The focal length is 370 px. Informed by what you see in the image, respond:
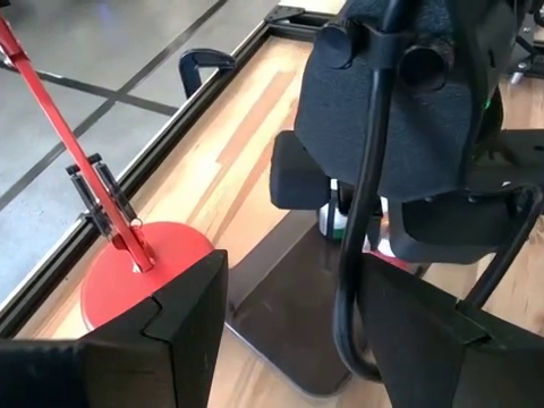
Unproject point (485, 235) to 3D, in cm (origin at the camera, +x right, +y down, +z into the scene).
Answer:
(9.6, 1.4, 16.6)

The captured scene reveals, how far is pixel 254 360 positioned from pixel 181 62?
48.9 centimetres

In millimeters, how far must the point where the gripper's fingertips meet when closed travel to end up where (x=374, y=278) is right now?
25

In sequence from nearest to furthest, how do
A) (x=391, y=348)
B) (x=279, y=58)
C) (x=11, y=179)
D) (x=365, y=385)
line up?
(x=391, y=348), (x=365, y=385), (x=279, y=58), (x=11, y=179)

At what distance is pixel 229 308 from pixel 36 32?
316.6cm

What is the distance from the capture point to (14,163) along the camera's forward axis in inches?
70.77

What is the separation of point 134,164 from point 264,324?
0.28m

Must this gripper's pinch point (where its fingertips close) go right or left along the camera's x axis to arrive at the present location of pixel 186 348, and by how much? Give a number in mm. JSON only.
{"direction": "left", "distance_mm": 23}

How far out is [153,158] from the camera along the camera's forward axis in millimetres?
498

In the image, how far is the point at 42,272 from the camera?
397 mm

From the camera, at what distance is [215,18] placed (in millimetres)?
2553

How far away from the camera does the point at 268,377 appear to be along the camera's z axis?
1.076 feet

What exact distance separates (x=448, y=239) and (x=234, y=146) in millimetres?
390

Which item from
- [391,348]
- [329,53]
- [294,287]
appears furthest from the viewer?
[294,287]

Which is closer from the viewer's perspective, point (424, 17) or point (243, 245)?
point (424, 17)

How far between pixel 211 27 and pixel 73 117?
110.6 cm

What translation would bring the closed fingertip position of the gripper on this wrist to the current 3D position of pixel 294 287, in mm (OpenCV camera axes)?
(15, 66, 271)

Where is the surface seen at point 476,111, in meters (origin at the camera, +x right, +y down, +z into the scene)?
(0.058, -0.026, 0.106)

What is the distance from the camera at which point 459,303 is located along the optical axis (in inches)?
2.94

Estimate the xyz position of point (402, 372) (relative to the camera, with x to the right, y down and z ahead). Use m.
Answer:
(0.028, 0.036, 0.079)

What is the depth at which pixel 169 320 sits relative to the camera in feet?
0.21

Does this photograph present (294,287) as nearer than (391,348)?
No

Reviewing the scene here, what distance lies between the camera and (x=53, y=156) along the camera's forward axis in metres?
1.80

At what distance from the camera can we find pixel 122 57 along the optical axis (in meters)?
2.34

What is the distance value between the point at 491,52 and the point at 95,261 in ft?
1.29

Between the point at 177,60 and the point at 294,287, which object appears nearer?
the point at 294,287

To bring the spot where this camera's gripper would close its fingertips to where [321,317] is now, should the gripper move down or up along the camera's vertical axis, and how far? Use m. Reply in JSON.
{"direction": "down", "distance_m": 0.091}
